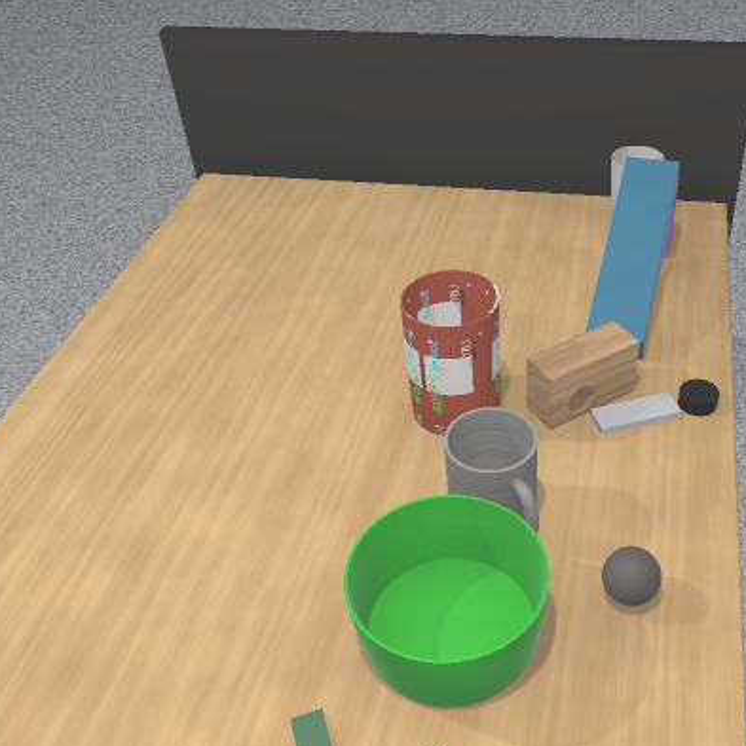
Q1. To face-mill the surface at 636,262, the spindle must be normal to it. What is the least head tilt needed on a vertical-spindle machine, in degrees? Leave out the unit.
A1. 22

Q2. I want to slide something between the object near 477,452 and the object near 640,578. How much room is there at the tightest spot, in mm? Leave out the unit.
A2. 53

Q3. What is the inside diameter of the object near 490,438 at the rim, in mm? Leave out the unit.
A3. 65

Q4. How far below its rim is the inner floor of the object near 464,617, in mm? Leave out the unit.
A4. 63

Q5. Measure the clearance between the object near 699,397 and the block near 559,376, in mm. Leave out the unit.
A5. 40

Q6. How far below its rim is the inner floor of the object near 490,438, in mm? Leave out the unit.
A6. 80

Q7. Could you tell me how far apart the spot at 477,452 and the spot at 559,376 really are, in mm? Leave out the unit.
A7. 99

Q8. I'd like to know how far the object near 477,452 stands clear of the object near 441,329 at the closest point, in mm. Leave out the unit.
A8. 55

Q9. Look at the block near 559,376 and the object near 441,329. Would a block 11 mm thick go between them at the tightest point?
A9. yes

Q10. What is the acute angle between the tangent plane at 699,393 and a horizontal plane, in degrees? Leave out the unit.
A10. 1

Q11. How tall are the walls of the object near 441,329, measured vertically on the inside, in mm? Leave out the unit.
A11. 114

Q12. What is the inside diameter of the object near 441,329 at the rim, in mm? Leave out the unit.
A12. 79

